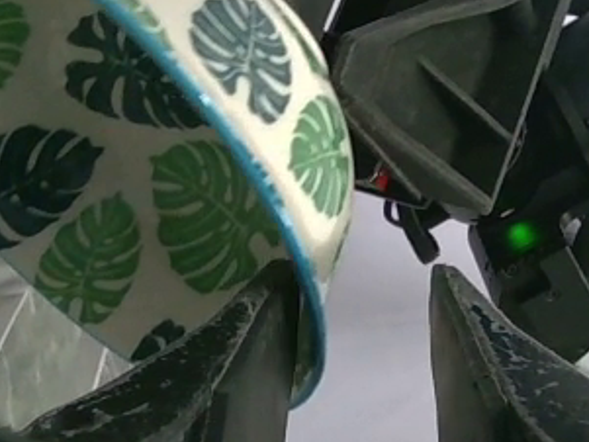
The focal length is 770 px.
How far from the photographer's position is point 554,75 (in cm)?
31.1

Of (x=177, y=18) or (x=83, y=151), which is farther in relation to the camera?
(x=83, y=151)

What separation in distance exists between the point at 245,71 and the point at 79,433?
0.066 metres

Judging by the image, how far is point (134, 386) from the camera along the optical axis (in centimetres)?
9.2

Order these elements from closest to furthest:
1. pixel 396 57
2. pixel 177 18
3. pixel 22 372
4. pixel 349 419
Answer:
1. pixel 177 18
2. pixel 396 57
3. pixel 22 372
4. pixel 349 419

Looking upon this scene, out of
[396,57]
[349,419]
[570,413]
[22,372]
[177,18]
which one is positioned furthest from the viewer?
[349,419]

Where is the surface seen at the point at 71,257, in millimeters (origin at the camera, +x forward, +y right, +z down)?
(197, -55, 9)

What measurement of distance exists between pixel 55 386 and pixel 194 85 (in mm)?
416

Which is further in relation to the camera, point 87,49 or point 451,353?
point 87,49

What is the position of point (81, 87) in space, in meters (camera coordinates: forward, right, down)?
(0.190, -0.051, -0.033)

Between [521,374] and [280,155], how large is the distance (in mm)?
52

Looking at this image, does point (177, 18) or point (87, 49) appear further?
point (87, 49)

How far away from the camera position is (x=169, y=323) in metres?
0.192

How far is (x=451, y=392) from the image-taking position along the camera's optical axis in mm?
122

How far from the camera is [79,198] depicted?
0.653ft

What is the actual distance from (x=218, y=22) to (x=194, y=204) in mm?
77

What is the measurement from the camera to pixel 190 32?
4.63 inches

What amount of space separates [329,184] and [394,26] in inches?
2.41

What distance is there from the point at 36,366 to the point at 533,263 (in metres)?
0.300

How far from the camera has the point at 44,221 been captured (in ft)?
0.645

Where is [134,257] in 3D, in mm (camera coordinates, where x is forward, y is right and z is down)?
(199, -40, 9)

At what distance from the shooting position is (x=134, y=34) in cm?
11.1

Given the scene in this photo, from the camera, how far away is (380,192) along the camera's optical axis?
24.8cm
